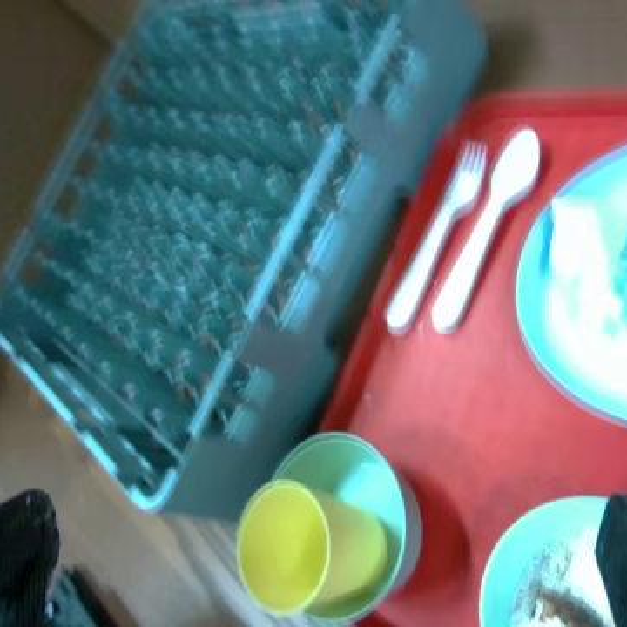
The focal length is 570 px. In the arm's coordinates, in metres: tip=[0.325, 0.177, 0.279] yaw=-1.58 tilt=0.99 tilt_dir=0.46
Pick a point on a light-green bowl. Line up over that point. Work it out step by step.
Light-green bowl: at (335, 462)
Going straight down, the gripper lands at: (621, 552)
Offset right in the picture: about -0.179 m
Offset up in the picture: about 0.061 m
Picture right, in the arm's axes = (cos(yaw), sin(yaw)) = (cos(-1.58), sin(-1.58)) = (-0.009, -1.000)
Picture up, in the arm's axes = (-sin(yaw), cos(yaw)) = (1.000, -0.009)
Move = offset right * picture right + offset up * picture up = -0.179 * (-0.009, -1.000) + 0.061 * (1.000, -0.009) = (0.063, 0.178) m
Goal = tip + move = (0.325, 0.177) + (0.063, 0.178) = (0.388, 0.355) m
Distance to move = sqrt(0.063^2 + 0.178^2) = 0.189 m
Lined up before the move (within 0.02 m)? 0.189 >= 0.02, so no
